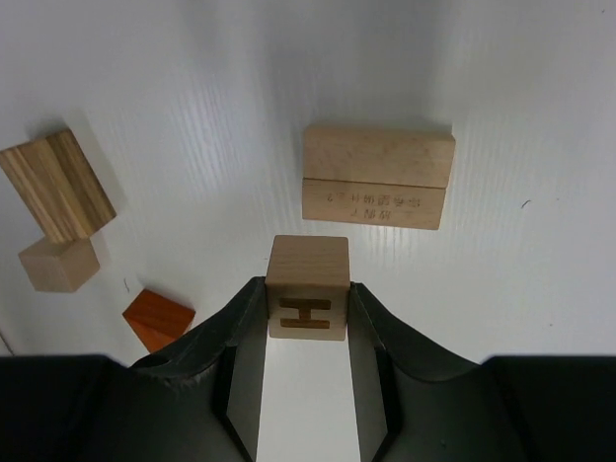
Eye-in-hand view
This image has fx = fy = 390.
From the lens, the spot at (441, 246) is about 23 centimetres away.
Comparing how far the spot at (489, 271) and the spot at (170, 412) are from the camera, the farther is the spot at (489, 271).
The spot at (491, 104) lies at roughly 19 centimetres from the camera.
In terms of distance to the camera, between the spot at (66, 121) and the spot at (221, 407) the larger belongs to the spot at (66, 121).
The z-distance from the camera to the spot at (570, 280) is 22 centimetres.
